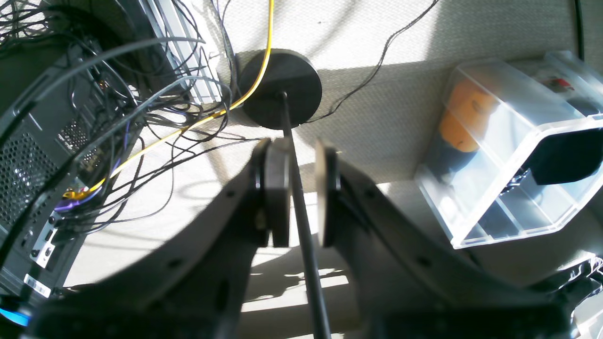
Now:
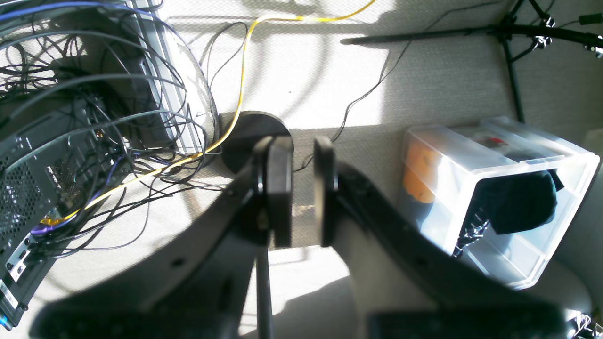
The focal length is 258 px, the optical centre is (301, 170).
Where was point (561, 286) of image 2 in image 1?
[582, 227]
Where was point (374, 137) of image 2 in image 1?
[414, 76]
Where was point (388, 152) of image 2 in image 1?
[428, 94]
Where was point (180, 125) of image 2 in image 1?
[192, 71]
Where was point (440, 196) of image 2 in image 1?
[487, 148]
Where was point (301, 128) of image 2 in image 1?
[330, 68]
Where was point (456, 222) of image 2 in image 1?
[502, 180]
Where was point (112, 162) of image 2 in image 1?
[124, 117]
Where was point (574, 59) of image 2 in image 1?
out of view
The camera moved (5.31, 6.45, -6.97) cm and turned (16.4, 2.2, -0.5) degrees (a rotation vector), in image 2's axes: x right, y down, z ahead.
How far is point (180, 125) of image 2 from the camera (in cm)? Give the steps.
Same point in image 1: (192, 71)
Lens distortion: small
With the camera's turn undone = (192, 71) rotated by (-16.4, -2.2, 0.5) degrees = (188, 147)
Shift in y = 147 - 125 = 22 px
Pixels from centre = 147 - 170 = -23 px
Depth = (focal length · move down - pixels from centre · move ahead) / shift = (258 · 6.45 - (-23) · (-6.97)) / 22 = (1664.1 - 160.31) / 22 = 1503.79 / 22 = 68.4 cm
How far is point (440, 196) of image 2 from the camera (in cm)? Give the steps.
Same point in image 1: (487, 148)
Lens distortion: small
With the camera's turn undone = (487, 148) rotated by (-16.4, -2.2, 0.5) degrees = (475, 224)
Shift in x = 475 - 440 = 35 px
Pixels from centre = 475 - 301 = 174 px
Depth = (focal length · move right - pixels from centre · move ahead) / shift = (258 · 5.31 - 174 · (-6.97)) / 35 = (1369.98 - (-1212.78)) / 35 = 2582.76 / 35 = 73.8 cm
